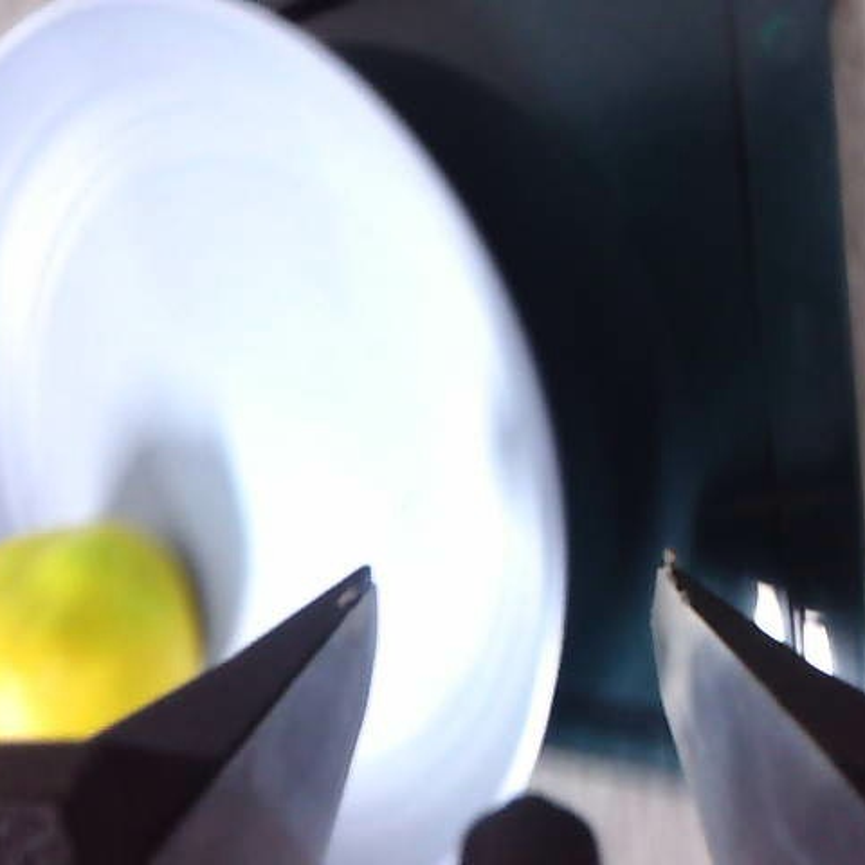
Shift the hand to face the lemon @ (51, 631): how much over and up or down? Answer: Left by 9.7 centimeters and down by 2.7 centimeters
How far must the jaws travel forward to reach the level of the lemon @ (51, 631)? Answer: 3.8 centimeters
